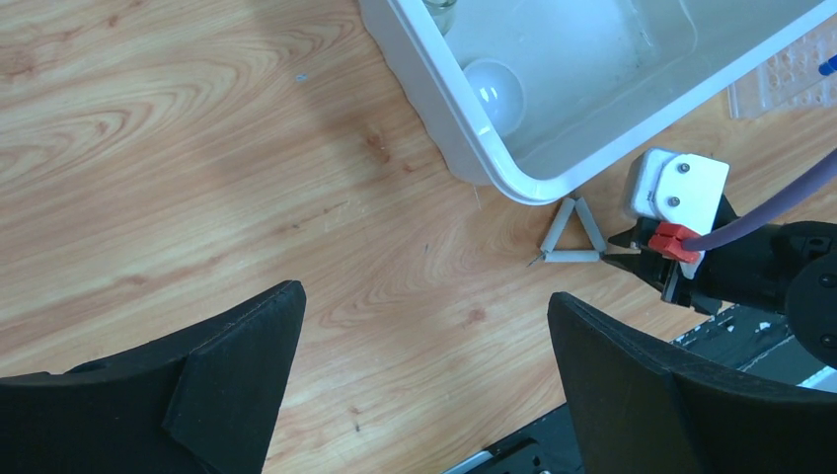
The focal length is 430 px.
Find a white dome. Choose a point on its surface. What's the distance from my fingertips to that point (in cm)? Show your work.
Where the fingertips would meet: pixel (424, 294), depth ≈ 14.9 cm
White dome: pixel (494, 94), depth ≈ 36.8 cm
Ahead = object depth - fingertip depth = 36.8 - 14.9 = 21.9 cm
Right of the fingertips ≈ 6.0 cm
Down from the fingertips ≈ -14.6 cm
Distance = √(ahead² + right² + down²) = √(21.9² + 6.0² + (-14.6)²) = 27.0 cm
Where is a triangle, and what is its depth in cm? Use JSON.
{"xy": [572, 233], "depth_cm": 39.8}
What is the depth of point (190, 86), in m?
0.321
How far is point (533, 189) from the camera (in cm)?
22.8
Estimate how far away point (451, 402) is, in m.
0.375
